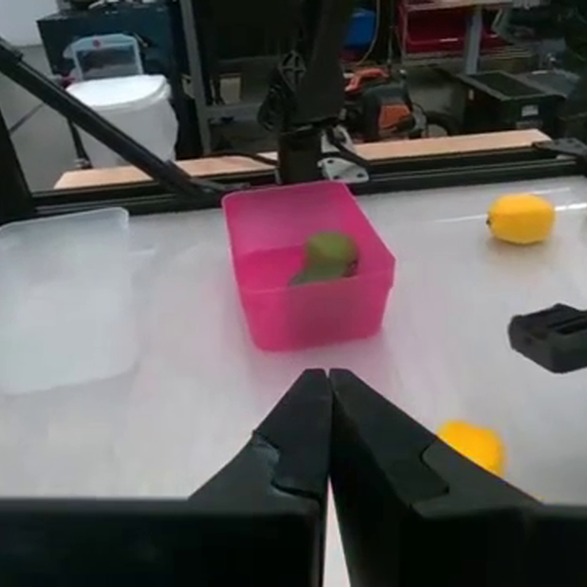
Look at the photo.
Input: Suppose the right arm holds the yellow fruit @ (x=519, y=212) and the left arm holds the pink basket @ (x=313, y=315), each across its width. Which arm has its fingers farther apart, left arm or right arm?
Output: left arm
Input: To describe the pink basket @ (x=313, y=315) compared to the yellow fruit @ (x=519, y=212) in real life, which word is accurate, smaller or bigger?
Output: bigger
Input: Which way should the camera pan to push the yellow fruit @ (x=519, y=212) further from the centre of the view, right or left?
Output: left
